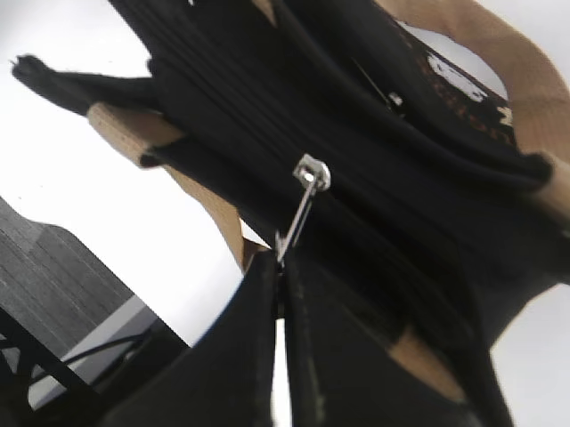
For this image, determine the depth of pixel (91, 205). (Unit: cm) 39.3 centimeters.
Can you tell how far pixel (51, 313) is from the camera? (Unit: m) 1.442 meters.
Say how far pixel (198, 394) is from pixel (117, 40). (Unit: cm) 37.3 centimeters.
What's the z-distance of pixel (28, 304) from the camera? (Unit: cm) 146.6 centimeters.
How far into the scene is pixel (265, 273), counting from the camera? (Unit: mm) 102 millimeters.
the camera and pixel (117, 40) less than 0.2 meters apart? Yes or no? No.
